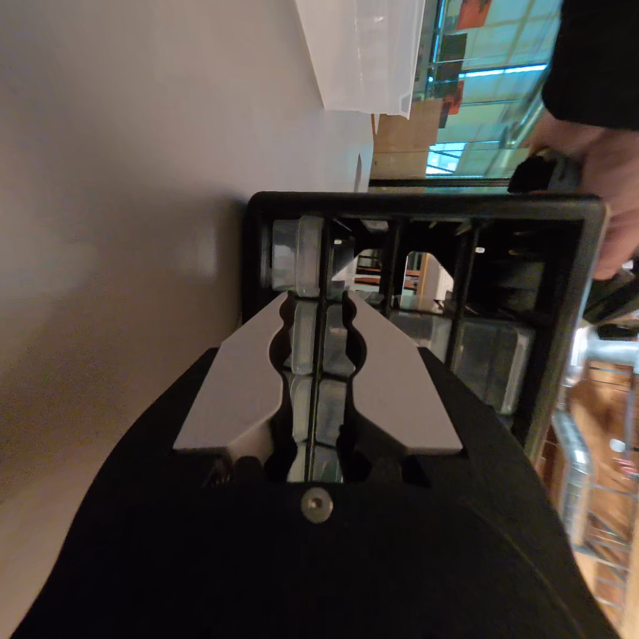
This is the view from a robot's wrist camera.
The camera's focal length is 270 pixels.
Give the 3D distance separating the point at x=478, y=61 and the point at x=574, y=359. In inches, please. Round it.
191 inches
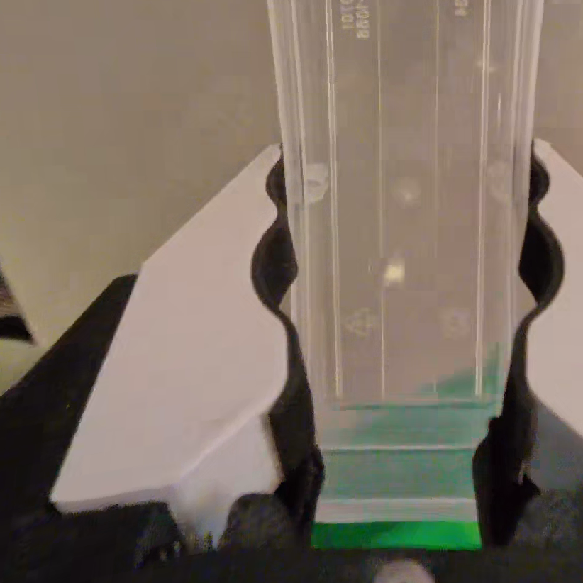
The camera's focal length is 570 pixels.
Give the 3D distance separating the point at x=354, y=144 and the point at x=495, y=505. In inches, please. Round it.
3 inches
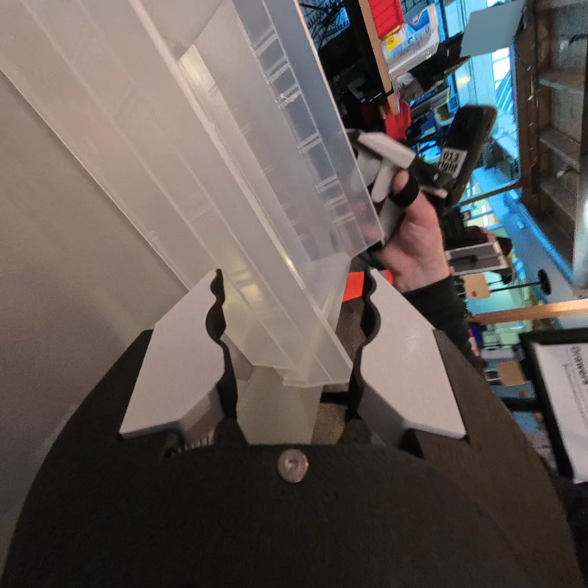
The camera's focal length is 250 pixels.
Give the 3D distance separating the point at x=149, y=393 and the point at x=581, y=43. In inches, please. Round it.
309 inches
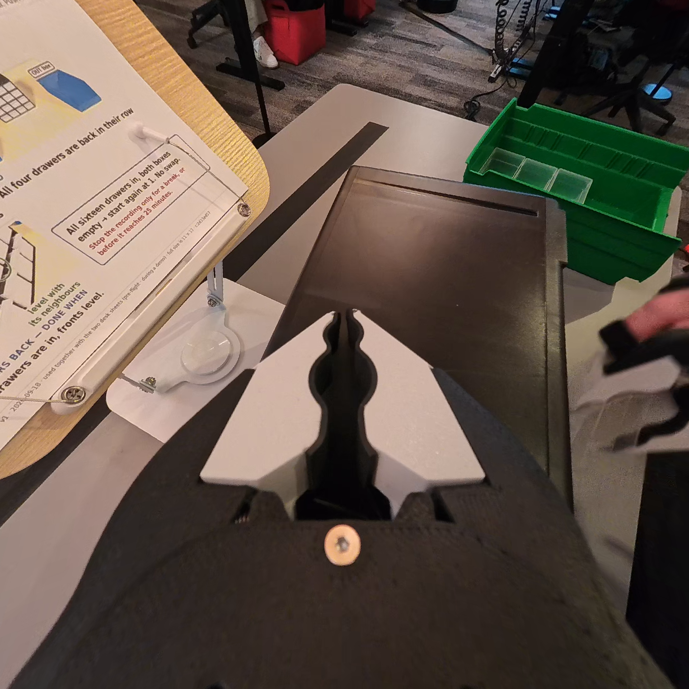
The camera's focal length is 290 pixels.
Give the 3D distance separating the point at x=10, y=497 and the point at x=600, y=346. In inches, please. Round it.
29 inches
